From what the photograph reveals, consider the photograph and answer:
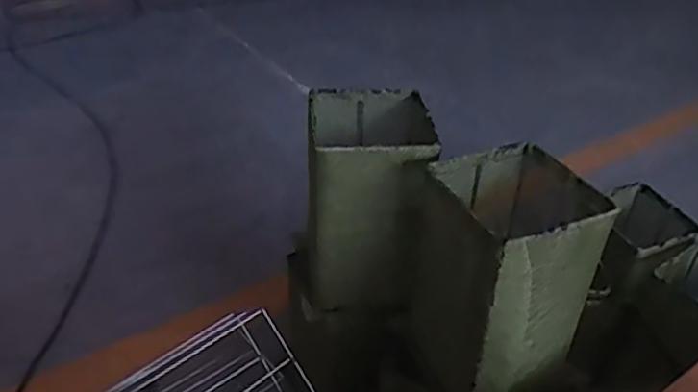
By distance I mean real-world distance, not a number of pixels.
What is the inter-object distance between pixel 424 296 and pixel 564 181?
218 mm

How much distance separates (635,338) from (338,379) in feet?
1.532

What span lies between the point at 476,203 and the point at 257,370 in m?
0.389

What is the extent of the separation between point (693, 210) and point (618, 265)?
0.473 metres

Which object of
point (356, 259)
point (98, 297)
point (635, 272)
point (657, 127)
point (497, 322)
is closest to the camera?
point (497, 322)

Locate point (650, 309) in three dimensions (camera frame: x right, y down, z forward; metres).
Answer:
(0.459, 0.173, 0.952)

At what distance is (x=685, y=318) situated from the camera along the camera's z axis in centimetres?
93.6

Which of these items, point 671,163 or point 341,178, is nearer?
point 341,178

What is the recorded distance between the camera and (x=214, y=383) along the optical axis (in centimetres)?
83.5

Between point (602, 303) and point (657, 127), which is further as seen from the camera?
point (657, 127)

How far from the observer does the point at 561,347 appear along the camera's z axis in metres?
0.697

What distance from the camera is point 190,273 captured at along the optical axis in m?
1.325

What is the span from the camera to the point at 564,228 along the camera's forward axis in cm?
58.0

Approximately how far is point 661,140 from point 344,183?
4.261 ft

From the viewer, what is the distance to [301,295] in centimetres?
84.0

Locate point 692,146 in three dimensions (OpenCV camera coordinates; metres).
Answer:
(0.901, -0.130, 1.640)

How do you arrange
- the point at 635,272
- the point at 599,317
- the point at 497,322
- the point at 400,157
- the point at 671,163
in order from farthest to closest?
1. the point at 671,163
2. the point at 635,272
3. the point at 599,317
4. the point at 400,157
5. the point at 497,322

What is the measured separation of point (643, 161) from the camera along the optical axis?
5.200 feet

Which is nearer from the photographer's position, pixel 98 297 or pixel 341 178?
pixel 341 178

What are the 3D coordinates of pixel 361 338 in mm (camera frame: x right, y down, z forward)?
(16, 185, 812)

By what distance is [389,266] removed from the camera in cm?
77.7

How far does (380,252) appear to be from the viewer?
2.538 ft

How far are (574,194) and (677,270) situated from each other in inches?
16.24
